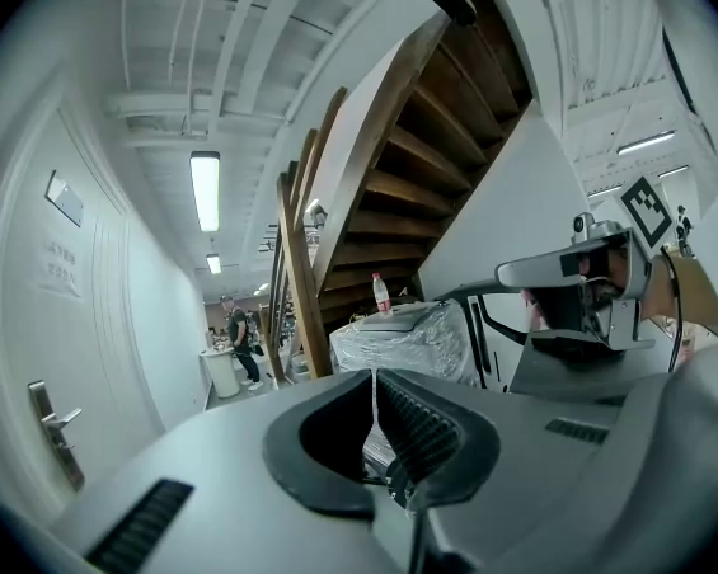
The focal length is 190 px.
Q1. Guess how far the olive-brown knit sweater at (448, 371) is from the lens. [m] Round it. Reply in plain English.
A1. This image doesn't seem to have an olive-brown knit sweater in it.

Q2. Now determine: pixel (216, 292) or the wooden staircase at (390, 161), which is farther from the camera? Reply in plain English.
A2. That would be pixel (216, 292).

Q3. Next: depth of the person at (237, 337) minus depth of pixel (487, 243). [m] Round it. Reply in plain English.
A3. By about 1.4m.

